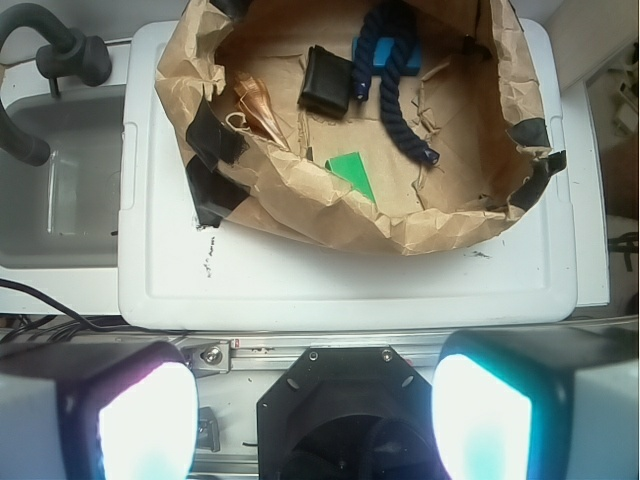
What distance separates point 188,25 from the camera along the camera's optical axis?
0.203m

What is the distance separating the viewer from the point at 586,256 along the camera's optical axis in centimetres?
28.2

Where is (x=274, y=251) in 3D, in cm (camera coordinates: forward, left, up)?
(29.1, 2.6, -0.6)

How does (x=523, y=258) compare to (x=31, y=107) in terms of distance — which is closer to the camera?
(x=523, y=258)

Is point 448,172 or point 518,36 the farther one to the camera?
point 448,172

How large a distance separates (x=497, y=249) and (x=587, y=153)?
133 mm

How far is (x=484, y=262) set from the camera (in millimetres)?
284

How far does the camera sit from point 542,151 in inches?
7.17

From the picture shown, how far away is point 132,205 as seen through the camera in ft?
0.979

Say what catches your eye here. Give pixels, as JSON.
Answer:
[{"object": "green block", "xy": [354, 173]}]

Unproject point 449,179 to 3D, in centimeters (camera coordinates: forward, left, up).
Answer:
(29.0, -13.0, 5.8)

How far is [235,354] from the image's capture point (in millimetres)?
285

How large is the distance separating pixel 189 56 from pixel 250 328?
8.32 inches

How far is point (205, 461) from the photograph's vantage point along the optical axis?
27.8cm

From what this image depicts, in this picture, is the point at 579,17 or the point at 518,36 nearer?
the point at 518,36

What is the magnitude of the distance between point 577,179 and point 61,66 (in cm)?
50.4

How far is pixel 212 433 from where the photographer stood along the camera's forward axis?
0.274 meters

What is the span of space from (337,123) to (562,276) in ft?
0.807
